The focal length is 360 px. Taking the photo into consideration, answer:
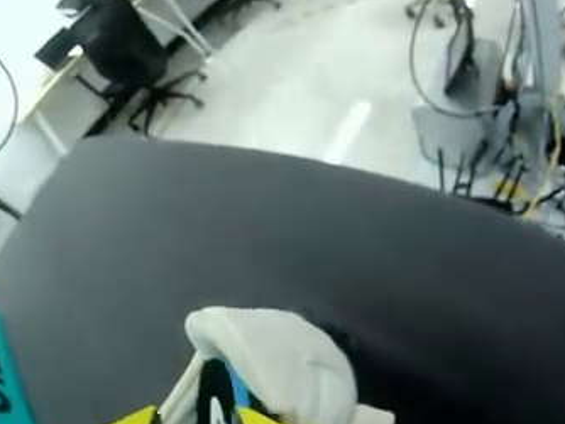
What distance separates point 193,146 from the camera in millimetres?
433

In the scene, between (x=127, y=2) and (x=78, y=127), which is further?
(x=78, y=127)

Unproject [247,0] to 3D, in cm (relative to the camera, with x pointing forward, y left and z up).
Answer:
(285.2, 19.6, 194.2)

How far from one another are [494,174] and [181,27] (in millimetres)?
2885

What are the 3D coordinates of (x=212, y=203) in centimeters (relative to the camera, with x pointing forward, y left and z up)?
(34.6, 6.8, 0.9)

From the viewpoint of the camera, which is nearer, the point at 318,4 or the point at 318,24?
the point at 318,24

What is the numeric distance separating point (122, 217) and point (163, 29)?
10.270 ft

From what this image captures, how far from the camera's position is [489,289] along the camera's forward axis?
191 millimetres

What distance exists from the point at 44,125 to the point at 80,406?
7.787 ft

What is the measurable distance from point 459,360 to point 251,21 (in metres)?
3.150

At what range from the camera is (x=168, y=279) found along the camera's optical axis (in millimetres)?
311

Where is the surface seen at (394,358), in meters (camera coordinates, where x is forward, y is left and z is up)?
(0.192, -0.070, -0.082)

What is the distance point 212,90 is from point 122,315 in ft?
7.093

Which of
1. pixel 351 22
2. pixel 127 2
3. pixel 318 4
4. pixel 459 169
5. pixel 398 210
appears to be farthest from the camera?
pixel 318 4

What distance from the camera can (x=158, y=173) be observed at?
1.421ft

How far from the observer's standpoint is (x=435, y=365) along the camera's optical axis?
0.179m

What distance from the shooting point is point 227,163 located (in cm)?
37.7

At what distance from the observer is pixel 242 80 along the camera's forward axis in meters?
2.155

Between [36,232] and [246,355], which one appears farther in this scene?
[36,232]

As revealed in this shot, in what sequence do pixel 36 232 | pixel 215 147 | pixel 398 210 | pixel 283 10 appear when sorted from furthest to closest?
1. pixel 283 10
2. pixel 36 232
3. pixel 215 147
4. pixel 398 210

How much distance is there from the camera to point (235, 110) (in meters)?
1.966

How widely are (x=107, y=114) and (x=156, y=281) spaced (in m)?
2.940

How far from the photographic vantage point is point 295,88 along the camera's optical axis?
1.834m
